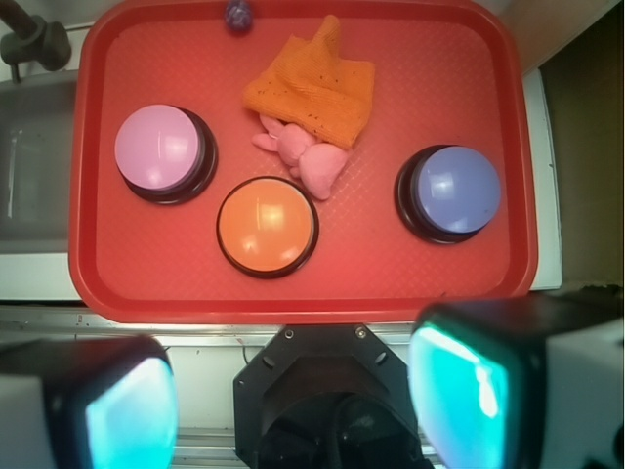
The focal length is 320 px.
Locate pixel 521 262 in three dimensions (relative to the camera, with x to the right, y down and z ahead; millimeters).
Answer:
(199, 20, 275)

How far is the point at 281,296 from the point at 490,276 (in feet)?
0.62

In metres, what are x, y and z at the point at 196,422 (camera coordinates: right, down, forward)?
(-0.087, 0.159, 0.271)

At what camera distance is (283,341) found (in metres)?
0.25

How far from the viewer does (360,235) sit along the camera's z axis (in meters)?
0.28

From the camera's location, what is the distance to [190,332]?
27.4 cm

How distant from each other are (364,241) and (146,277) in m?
0.19

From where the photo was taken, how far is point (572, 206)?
0.28 m

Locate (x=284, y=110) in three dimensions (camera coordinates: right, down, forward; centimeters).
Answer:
(-1.0, -10.3, 25.7)

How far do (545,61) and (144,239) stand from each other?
394mm

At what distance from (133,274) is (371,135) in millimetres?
242

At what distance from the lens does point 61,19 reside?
0.28 metres

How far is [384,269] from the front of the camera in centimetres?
28.0

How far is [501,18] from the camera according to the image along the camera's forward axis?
0.29 metres

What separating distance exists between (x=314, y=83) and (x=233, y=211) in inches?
4.84

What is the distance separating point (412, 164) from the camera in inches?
10.63

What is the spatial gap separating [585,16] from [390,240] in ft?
0.77

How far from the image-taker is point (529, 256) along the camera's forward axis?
0.27 m
